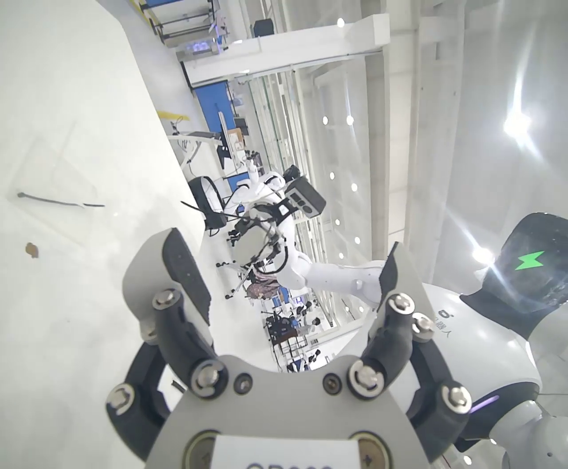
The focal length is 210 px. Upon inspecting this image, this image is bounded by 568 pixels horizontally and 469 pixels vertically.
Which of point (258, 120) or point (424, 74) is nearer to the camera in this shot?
point (424, 74)

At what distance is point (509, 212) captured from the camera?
9.643ft

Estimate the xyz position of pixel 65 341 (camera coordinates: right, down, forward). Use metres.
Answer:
(-0.195, 0.093, 0.169)

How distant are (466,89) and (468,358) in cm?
428.9

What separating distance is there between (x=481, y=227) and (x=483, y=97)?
2.026m

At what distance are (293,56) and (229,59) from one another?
1397 mm

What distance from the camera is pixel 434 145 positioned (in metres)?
3.855

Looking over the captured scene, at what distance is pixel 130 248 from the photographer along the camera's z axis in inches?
11.93

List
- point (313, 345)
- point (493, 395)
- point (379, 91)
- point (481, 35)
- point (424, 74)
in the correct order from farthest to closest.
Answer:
point (313, 345) > point (379, 91) > point (424, 74) > point (481, 35) > point (493, 395)

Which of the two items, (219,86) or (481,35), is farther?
(219,86)

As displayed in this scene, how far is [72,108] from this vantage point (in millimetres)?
258

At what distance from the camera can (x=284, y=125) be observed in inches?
242.02

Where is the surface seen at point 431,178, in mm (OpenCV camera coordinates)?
(2833, -1112, 4147)

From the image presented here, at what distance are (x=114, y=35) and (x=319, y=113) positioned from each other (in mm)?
6576

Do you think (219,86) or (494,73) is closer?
(494,73)

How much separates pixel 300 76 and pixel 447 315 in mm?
6903

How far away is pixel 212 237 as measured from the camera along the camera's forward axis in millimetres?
3248

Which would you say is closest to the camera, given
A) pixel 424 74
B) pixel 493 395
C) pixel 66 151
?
pixel 66 151

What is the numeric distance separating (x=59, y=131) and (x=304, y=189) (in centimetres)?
32.0

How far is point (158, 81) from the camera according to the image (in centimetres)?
272.9

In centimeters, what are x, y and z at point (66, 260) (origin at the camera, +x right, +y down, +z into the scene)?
(-22.0, 2.6, 19.6)

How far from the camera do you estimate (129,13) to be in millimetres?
2318

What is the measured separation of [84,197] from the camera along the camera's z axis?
0.796 ft
